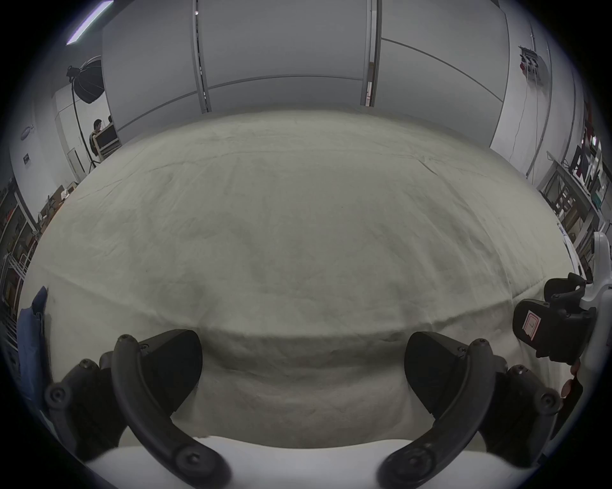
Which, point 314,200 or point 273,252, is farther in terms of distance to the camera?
point 314,200

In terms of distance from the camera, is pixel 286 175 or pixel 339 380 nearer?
pixel 339 380

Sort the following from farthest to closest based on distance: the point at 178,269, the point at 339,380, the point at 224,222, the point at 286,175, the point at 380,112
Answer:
the point at 380,112 → the point at 286,175 → the point at 224,222 → the point at 178,269 → the point at 339,380

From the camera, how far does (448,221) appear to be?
0.404ft

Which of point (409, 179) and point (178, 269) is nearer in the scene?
point (178, 269)

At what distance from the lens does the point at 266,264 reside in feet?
0.321

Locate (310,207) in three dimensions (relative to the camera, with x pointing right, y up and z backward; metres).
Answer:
(0.003, 0.027, -0.127)

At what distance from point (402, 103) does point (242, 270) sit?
1.288m

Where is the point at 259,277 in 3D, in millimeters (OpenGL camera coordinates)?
(-24, -17, -93)

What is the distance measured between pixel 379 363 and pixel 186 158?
29.8 centimetres

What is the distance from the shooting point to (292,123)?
276mm

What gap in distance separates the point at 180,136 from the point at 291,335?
45.9 cm

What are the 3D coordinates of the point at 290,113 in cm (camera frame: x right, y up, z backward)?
(-3.7, 31.5, -35.6)

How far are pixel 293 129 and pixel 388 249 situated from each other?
0.808ft

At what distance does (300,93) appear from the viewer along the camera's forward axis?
0.810 m

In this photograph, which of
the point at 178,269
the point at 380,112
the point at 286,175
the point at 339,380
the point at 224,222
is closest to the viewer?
the point at 339,380

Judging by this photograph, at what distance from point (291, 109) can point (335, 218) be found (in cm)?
45.0

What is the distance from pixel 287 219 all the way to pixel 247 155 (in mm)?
124

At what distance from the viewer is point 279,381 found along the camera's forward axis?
6.3cm

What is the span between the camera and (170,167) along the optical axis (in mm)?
185

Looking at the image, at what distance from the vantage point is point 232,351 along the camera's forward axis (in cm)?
6.9

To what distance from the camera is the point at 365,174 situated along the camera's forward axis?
0.158m

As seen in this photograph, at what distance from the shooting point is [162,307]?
0.078 metres
